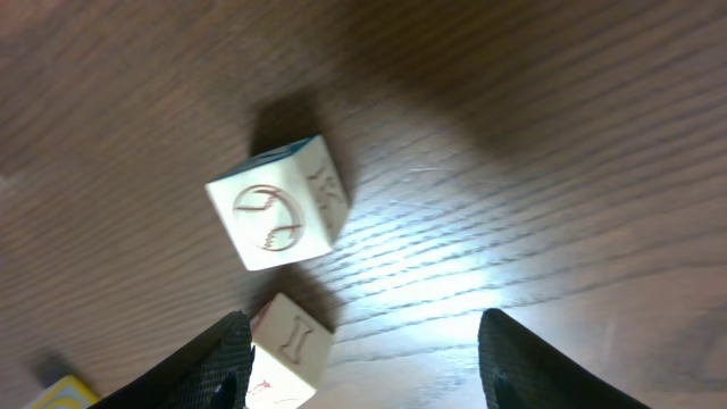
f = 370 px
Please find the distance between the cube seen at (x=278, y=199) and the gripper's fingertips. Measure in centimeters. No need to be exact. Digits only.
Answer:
4
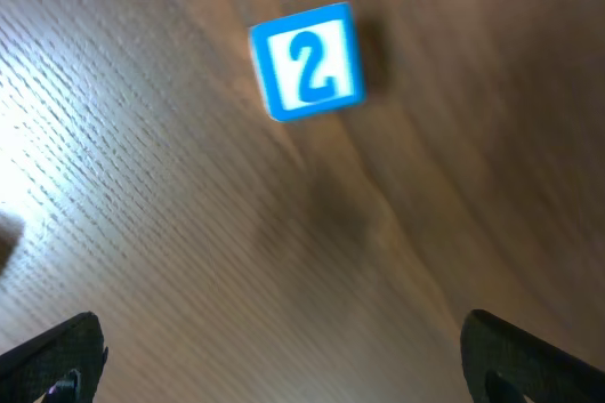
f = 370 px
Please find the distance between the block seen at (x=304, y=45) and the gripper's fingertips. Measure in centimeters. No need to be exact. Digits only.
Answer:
8
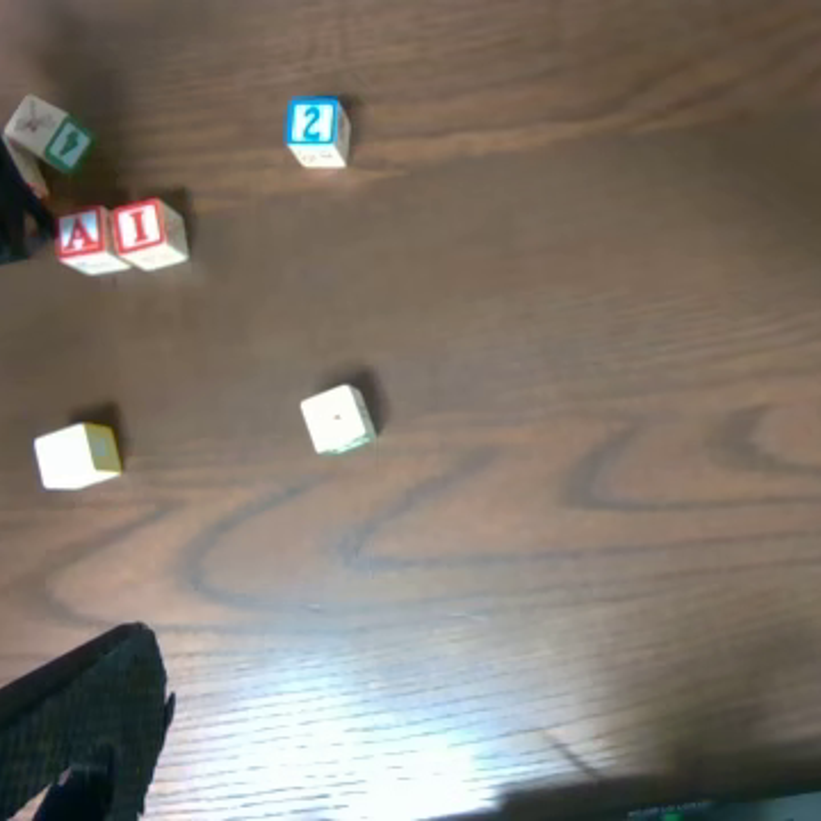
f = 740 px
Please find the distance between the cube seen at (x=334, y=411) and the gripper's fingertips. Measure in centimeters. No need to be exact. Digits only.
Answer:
34
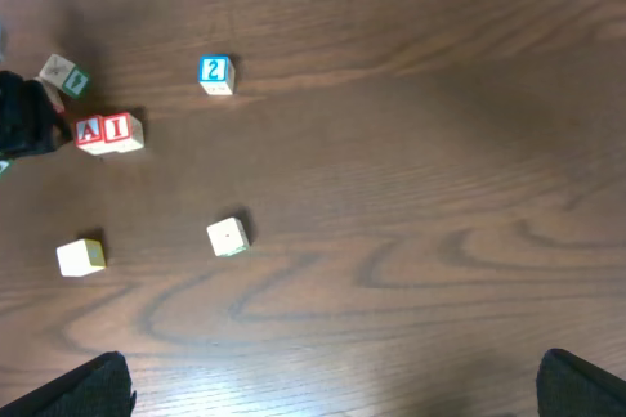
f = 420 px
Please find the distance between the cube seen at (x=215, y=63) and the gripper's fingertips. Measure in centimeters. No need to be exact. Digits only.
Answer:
42
